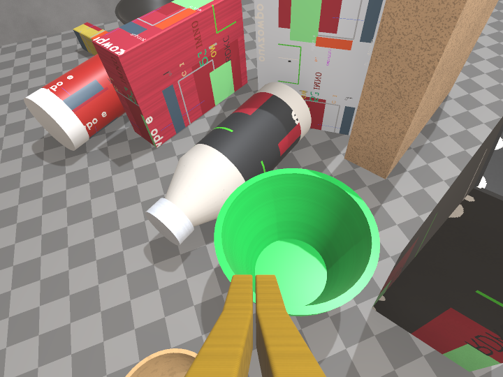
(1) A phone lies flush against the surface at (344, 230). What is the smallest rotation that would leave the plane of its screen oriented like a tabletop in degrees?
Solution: 75°
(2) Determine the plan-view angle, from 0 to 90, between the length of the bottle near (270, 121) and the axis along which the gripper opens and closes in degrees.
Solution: 52°
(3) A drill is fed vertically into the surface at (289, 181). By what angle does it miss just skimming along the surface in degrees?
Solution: 12°
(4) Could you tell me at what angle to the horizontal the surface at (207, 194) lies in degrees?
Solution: 50°
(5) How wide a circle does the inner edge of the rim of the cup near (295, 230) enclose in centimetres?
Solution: 7.4 centimetres
